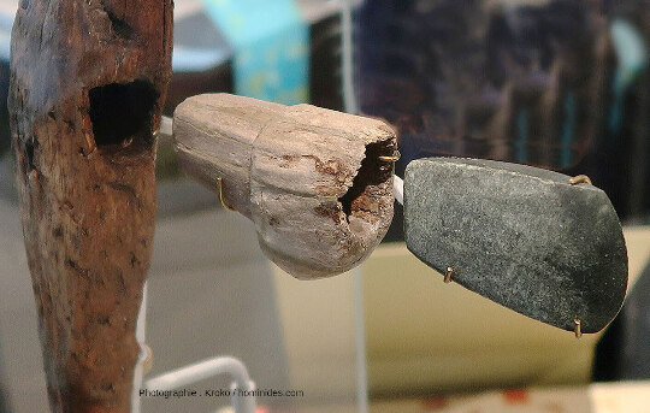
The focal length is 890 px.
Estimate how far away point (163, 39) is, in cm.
31.7
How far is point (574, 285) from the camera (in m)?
0.28
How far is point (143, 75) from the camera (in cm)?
31.5
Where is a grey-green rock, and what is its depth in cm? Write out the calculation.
Location: (520, 237)
Edges: (405, 184), (626, 288)
Apparent span = √((626 - 405)² + (288 - 184)²) = 244 px
Actual span ≈ 8.0 cm
Distance from the camera = focal length · actual span / apparent span = 890 · 8.0 / 244 = 29.2 cm
